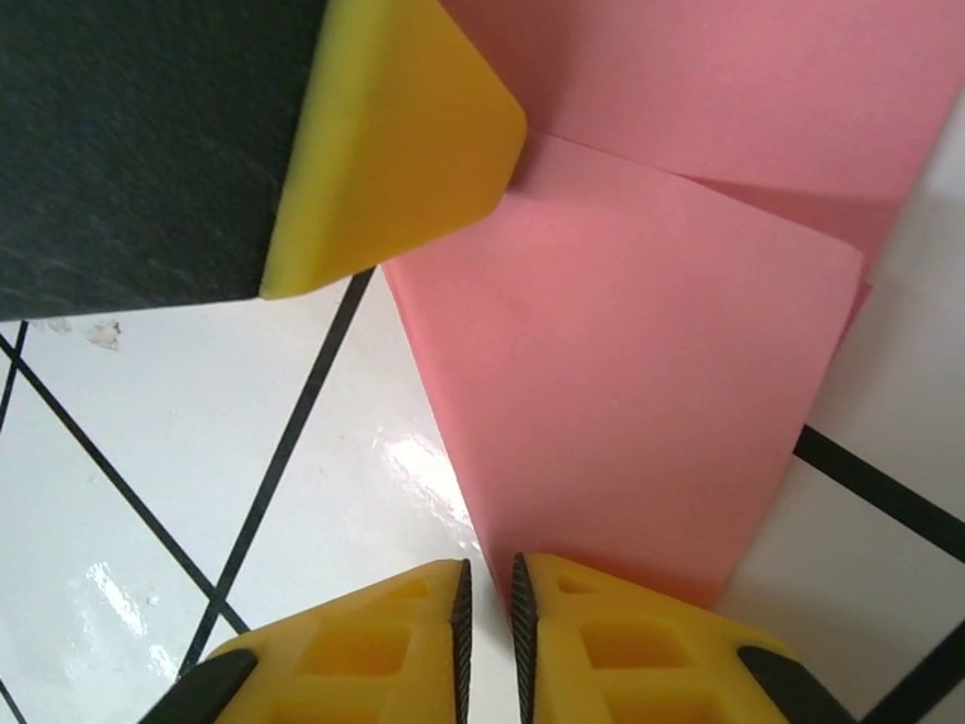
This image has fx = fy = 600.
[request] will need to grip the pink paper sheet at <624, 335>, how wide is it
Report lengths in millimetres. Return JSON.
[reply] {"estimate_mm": 64}
